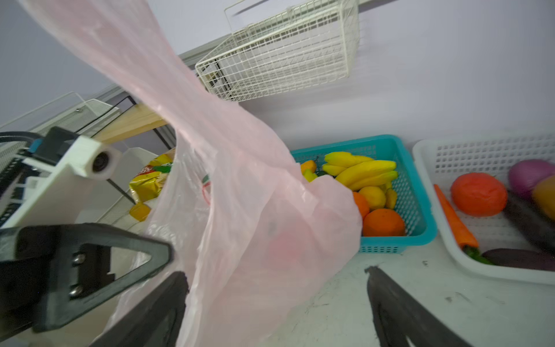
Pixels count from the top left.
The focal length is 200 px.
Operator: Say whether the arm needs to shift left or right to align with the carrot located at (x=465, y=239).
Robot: Right
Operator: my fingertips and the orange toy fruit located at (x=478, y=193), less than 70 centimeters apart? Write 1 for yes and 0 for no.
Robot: 1
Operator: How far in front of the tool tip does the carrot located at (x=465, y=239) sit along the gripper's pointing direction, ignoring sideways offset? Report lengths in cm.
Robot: 17.6 centimeters
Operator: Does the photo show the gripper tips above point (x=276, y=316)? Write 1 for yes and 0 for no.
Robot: 1
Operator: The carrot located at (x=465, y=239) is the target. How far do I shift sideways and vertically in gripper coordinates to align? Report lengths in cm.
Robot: Right 32.4 centimeters, down 15.9 centimeters
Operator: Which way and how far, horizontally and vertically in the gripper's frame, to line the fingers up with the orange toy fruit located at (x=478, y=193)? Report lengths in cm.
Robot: Right 36.2 centimeters, down 10.3 centimeters
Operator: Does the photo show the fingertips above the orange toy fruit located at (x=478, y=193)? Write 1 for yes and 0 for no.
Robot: 0
